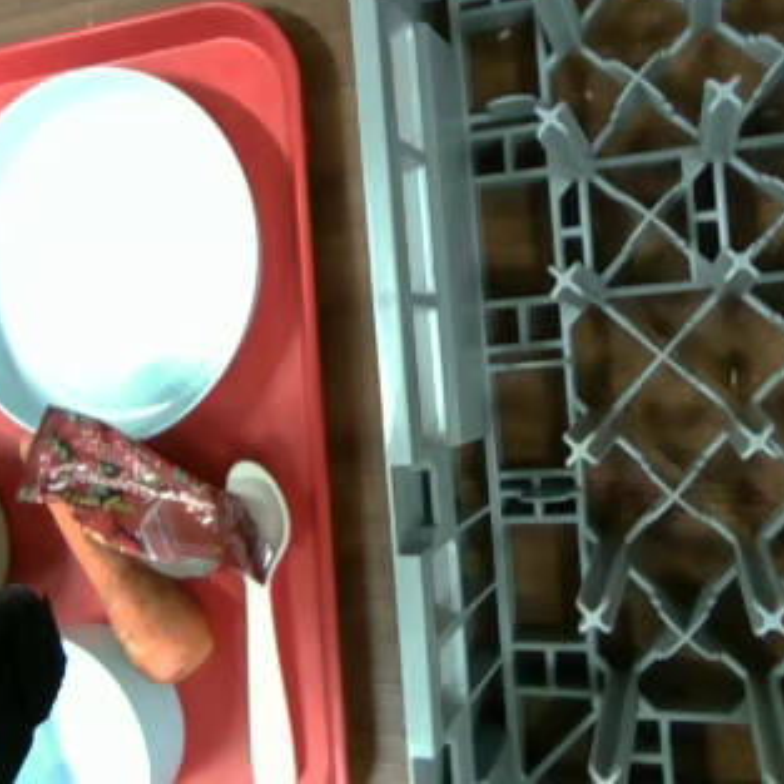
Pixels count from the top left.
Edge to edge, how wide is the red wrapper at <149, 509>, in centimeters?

I'd estimate 4.4 centimeters.

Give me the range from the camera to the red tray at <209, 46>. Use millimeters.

Roughly 396 millimeters.

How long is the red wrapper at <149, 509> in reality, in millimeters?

Around 123 millimeters long.

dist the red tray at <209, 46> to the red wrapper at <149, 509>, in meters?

They're about 0.222 meters apart.

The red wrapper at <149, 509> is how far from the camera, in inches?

The depth is 13.9 inches.

